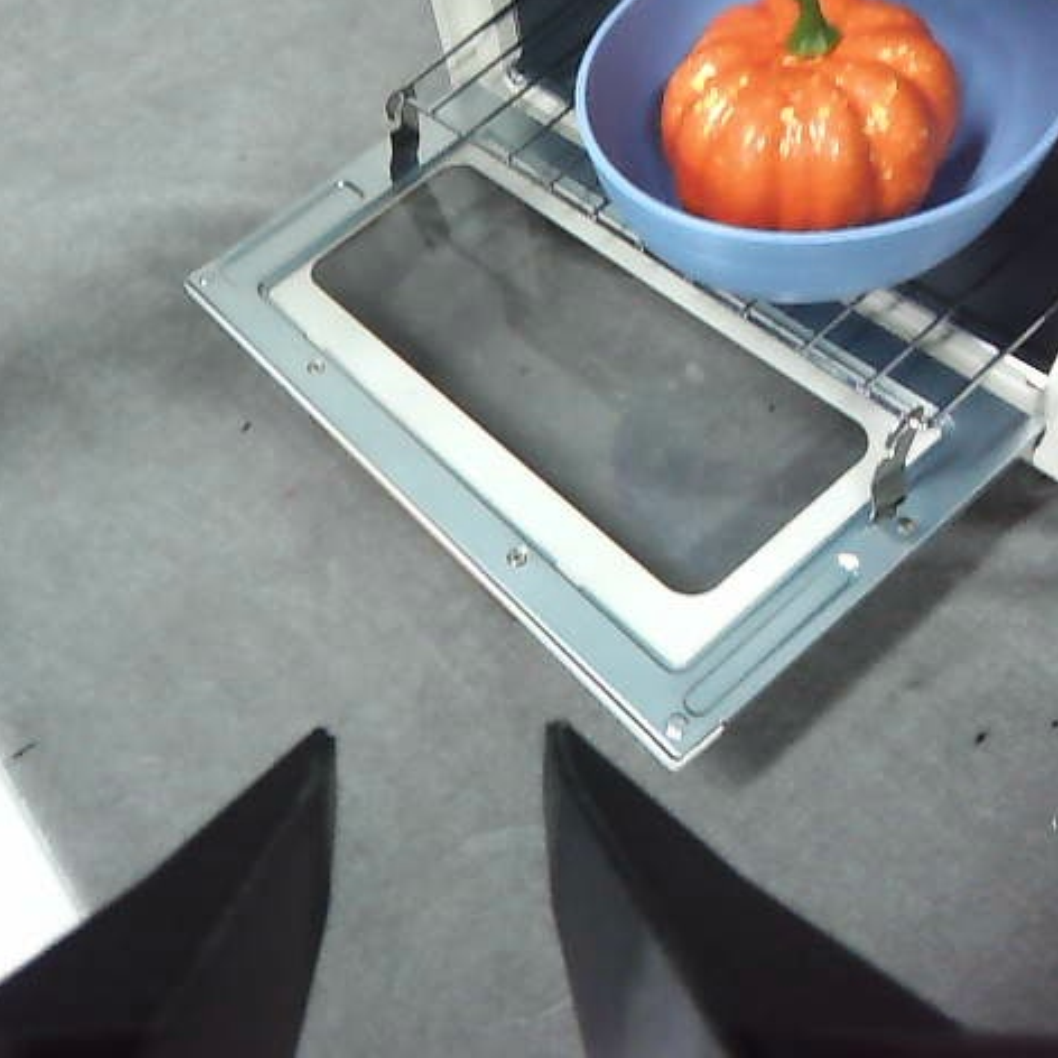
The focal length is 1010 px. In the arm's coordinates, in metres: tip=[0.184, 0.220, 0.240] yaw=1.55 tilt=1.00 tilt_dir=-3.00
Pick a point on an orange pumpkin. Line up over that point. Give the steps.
Orange pumpkin: pixel (808, 106)
Where the gripper would land: (610, 1032)
Offset right in the picture ≈ 0.086 m
Offset up in the picture ≈ 0.205 m
Picture right, in the arm's axes = (cos(yaw), sin(yaw)) = (cos(1.55), sin(1.55)) = (0.021, 1.000)
Picture up, in the arm's axes = (-sin(yaw), cos(yaw)) = (-1.000, 0.021)
Move = offset right * picture right + offset up * picture up = 0.086 * (0.021, 1.000) + 0.205 * (-1.000, 0.021) = (-0.203, 0.090) m
Target = tip + move = (0.184, 0.220) + (-0.203, 0.090) = (-0.019, 0.310) m
Distance to move = sqrt((-0.203)^2 + 0.090^2) = 0.222 m
Lined up already (within 0.02 m)? 0.222 >= 0.02, so no
